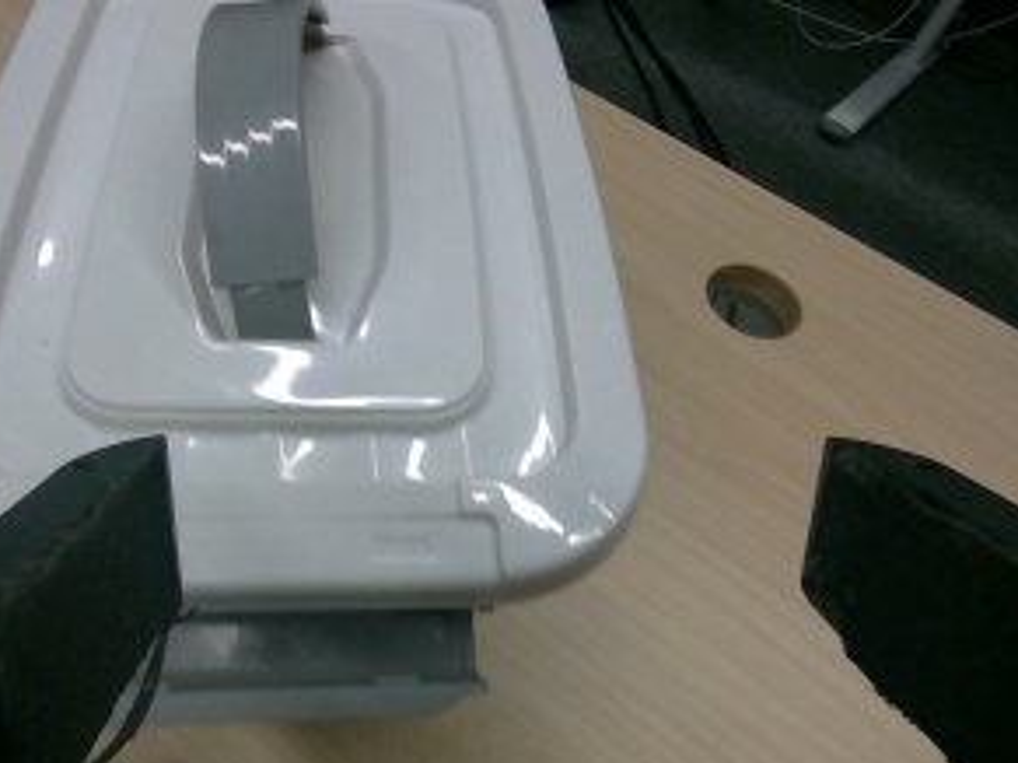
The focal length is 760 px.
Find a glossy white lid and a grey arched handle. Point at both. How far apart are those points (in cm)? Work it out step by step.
Glossy white lid: pixel (407, 453), depth: about 16.7 cm
Grey arched handle: pixel (253, 33), depth: about 17.2 cm
Gap across the image: about 10.2 cm
Depth gap = 17.2 - 16.7 = 0.5 cm
Distance = sqrt(gap across the image^2 + depth gap^2) = sqrt(10.2^2 + 0.5^2) = 10.2 cm
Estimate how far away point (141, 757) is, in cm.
24.4
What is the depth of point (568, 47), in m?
1.603
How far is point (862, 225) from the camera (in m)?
1.387
